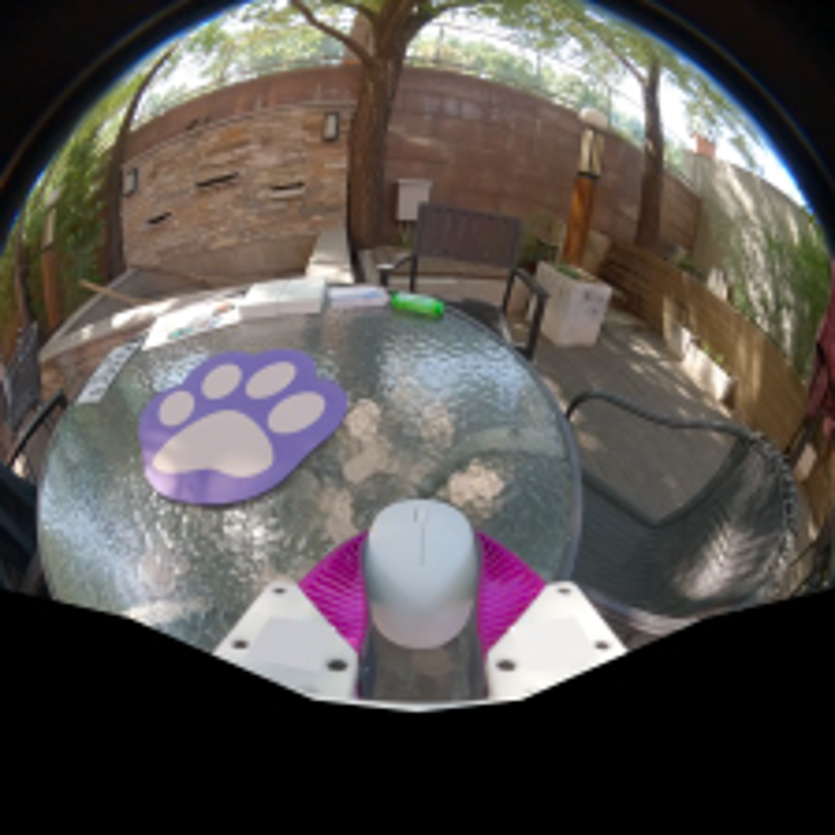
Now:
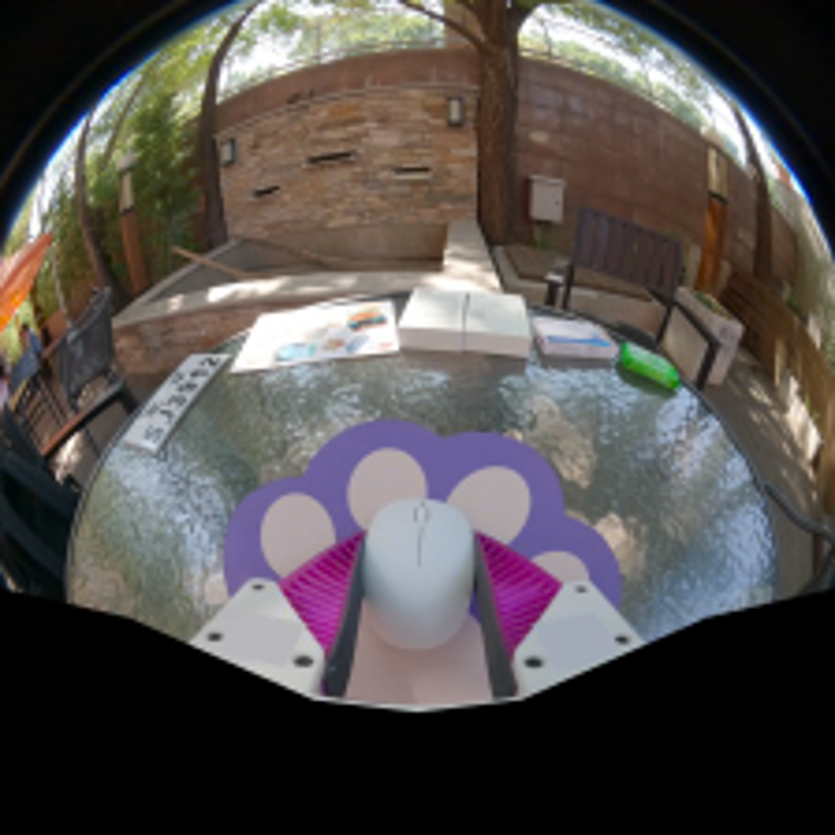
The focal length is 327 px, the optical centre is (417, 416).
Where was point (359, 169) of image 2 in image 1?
[241, 190]
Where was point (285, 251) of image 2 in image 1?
[174, 276]
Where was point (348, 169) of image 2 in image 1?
[231, 191]
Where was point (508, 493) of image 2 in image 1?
[285, 372]
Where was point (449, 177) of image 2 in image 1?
[321, 190]
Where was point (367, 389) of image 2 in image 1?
[218, 342]
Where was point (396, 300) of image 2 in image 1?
[244, 293]
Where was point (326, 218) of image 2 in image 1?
[210, 240]
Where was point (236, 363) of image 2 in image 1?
[145, 345]
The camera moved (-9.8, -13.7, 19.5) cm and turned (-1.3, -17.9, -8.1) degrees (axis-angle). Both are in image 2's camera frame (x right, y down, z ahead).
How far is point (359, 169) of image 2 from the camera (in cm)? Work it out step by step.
In image 1: (241, 190)
Lens distortion: too large to triangulate
Depth ≈ 226.0 cm
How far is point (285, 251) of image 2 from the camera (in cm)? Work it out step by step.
In image 1: (174, 276)
Lens distortion: too large to triangulate
Depth ≈ 281.2 cm
